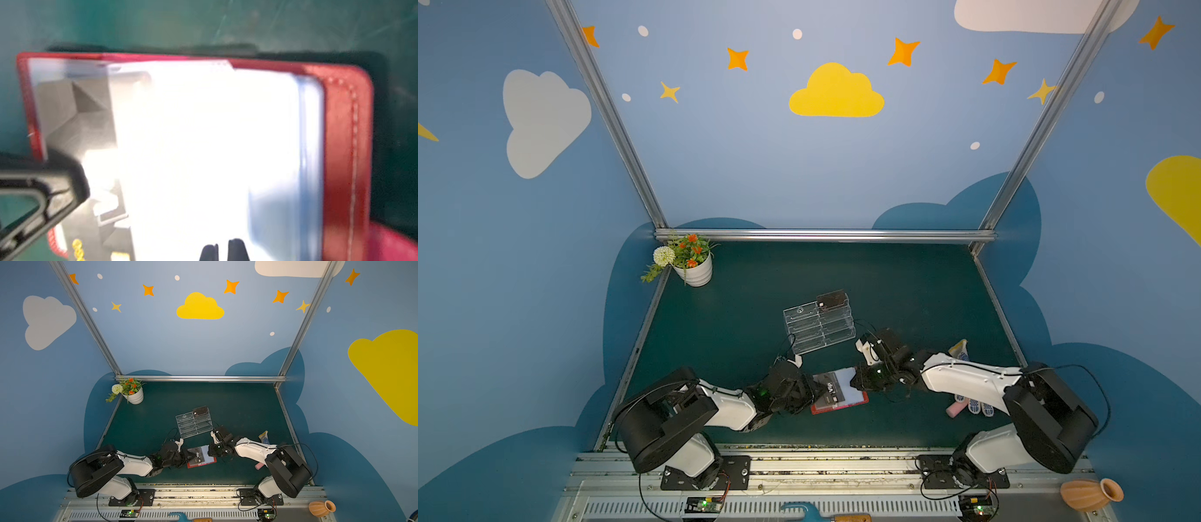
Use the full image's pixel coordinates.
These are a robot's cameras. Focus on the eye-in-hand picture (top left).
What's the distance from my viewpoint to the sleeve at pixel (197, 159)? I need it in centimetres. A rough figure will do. 11 cm from the camera.
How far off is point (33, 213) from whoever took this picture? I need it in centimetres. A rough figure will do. I'd say 14 cm.
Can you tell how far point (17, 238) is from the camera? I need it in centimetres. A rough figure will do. 14 cm.
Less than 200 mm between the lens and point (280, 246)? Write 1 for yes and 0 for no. 1
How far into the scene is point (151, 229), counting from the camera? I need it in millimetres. I'd say 136 mm.
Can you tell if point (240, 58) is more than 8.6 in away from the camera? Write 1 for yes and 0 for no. 0
